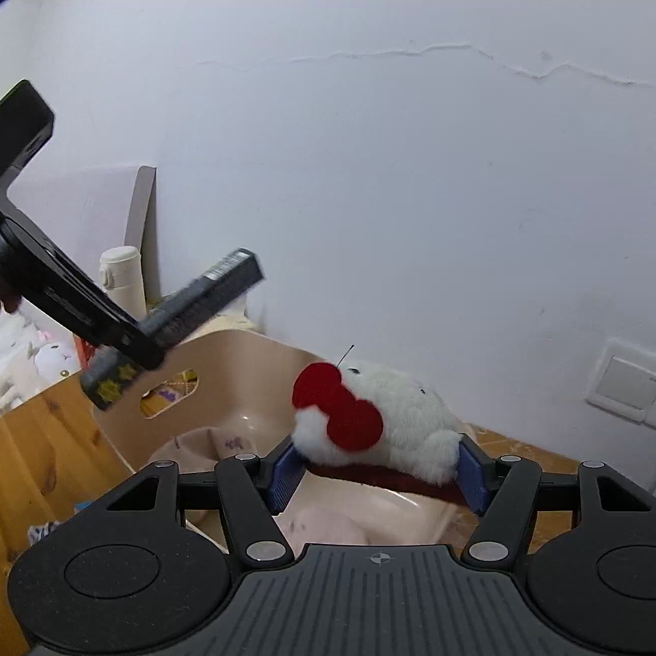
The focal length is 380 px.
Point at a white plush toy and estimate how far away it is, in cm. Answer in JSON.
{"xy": [407, 419], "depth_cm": 12.0}
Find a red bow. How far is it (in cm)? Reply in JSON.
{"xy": [339, 403], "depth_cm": 11.9}
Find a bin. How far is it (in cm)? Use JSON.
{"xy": [125, 444], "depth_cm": 28.0}
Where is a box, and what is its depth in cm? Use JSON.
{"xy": [200, 302], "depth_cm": 22.7}
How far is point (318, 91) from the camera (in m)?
0.39
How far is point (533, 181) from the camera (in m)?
0.34
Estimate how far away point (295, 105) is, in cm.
40.5
